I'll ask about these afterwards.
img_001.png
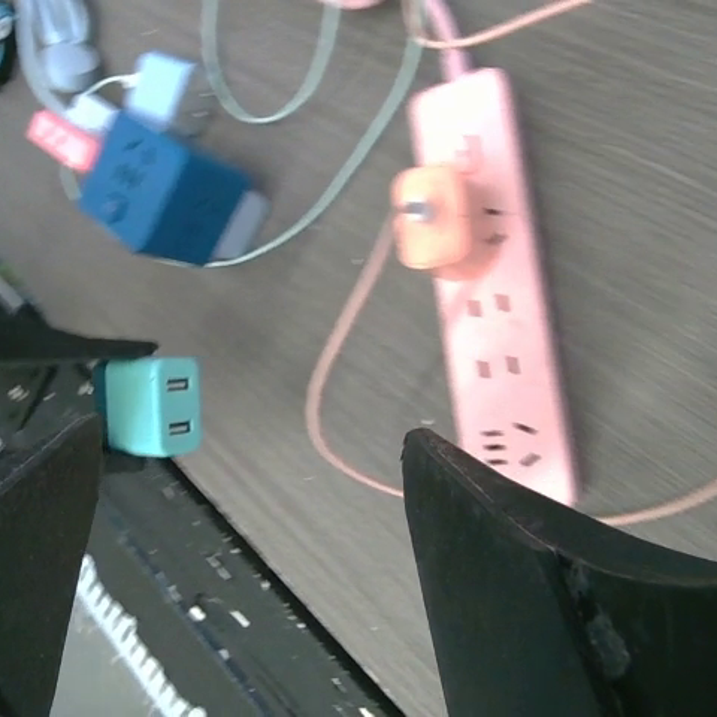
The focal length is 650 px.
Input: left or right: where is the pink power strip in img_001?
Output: right
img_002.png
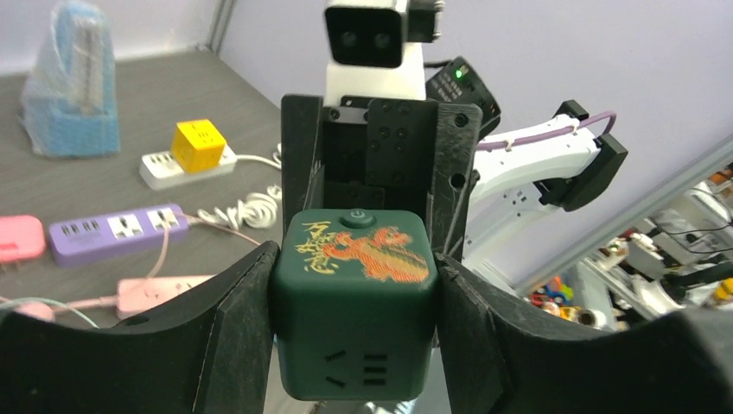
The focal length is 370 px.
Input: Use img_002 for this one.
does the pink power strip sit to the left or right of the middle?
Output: left
